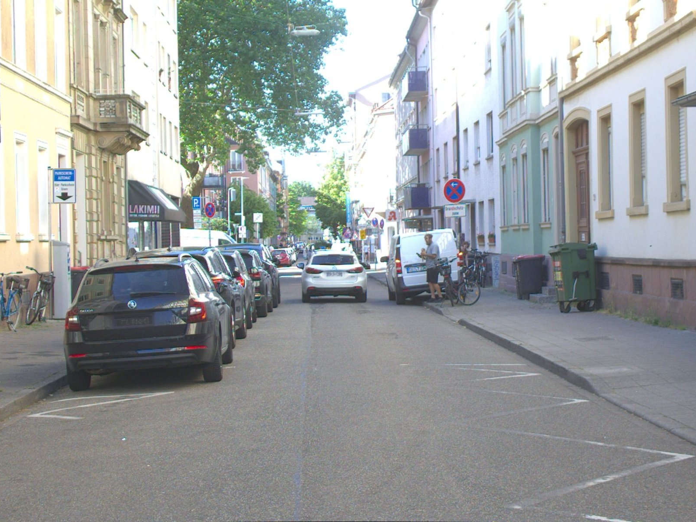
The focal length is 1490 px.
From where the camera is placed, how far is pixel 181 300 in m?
16.3

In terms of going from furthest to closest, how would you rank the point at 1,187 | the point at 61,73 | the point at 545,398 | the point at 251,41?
the point at 251,41 → the point at 61,73 → the point at 1,187 → the point at 545,398

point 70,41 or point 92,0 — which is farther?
point 92,0

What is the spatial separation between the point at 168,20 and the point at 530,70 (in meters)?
21.1

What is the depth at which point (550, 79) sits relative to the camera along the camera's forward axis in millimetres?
37163

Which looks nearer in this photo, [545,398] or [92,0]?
[545,398]

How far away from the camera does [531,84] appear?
39379 mm

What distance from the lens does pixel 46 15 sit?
3191cm

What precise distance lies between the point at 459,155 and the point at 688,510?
55.4m

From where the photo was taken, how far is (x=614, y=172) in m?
29.3

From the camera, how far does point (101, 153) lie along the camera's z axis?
3870 cm

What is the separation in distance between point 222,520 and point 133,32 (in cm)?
3888

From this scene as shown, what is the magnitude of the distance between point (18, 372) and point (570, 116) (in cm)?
1835

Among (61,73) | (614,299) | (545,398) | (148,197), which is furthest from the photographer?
(148,197)

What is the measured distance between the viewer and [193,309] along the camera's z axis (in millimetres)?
16149

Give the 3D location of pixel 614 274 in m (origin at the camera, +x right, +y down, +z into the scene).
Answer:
(5.20, 0.26, 29.12)

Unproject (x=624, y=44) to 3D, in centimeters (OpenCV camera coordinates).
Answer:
(520, -403, 2800)

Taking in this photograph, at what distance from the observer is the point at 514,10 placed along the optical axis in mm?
44541

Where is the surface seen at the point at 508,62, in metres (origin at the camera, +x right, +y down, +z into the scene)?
(4.98, -6.12, 46.41)

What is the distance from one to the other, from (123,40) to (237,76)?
3693 centimetres

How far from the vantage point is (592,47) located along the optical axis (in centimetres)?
3212

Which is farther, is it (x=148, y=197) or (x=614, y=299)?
(x=148, y=197)

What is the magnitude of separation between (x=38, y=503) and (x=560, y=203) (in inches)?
1124
